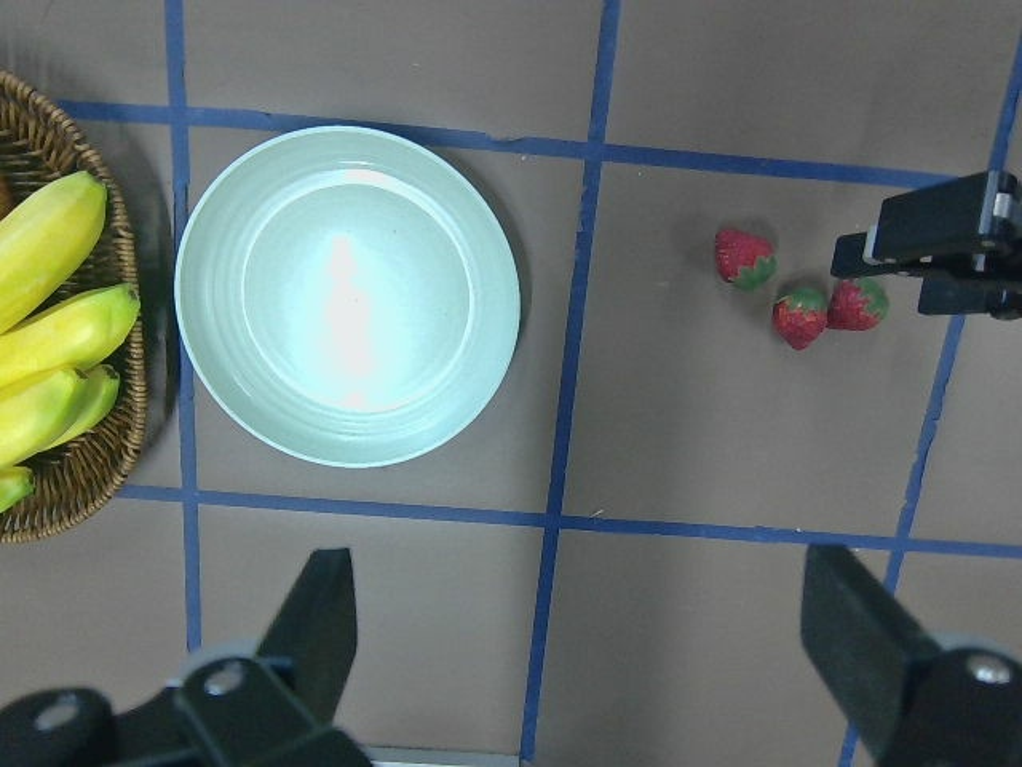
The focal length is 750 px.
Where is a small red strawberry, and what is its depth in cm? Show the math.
Location: (746, 262)
Opposite edges: (716, 259), (775, 259)
Size in the image = 775 - 716 = 59 px
Physical size ≈ 3.3 cm
Distance from the camera = focal length · physical size / size in the image = 750 · 3.3 / 59 = 41.9 cm
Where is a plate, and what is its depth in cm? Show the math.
Location: (345, 278)
Opposite edges: (174, 296), (518, 296)
Size in the image = 518 - 174 = 344 px
Physical size ≈ 19.6 cm
Distance from the camera = focal length · physical size / size in the image = 750 · 19.6 / 344 = 42.7 cm
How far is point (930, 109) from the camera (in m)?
0.432
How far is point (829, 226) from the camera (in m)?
0.450
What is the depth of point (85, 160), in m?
0.395
